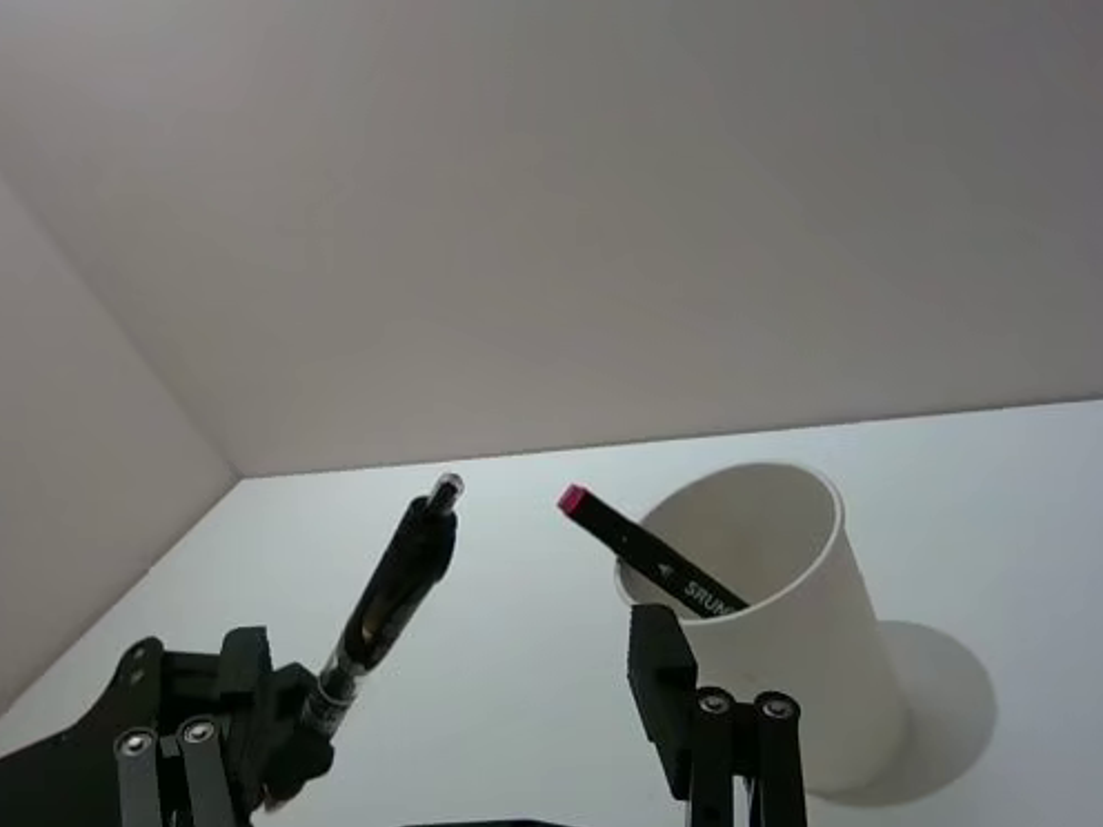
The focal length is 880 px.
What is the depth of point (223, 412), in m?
0.983
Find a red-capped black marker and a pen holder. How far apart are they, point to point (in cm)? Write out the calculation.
Red-capped black marker: at (639, 550), depth ≈ 33.5 cm
Pen holder: at (761, 523), depth ≈ 35.9 cm
Offset in the image plane ≈ 5.7 cm
Depth offset = 35.9 - 33.5 = 2.4 cm
Total distance = √(offset in the image plane² + depth offset²) = √(5.7² + 2.4²) = 6.2 cm
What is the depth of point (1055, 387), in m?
0.445
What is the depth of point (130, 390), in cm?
96.0
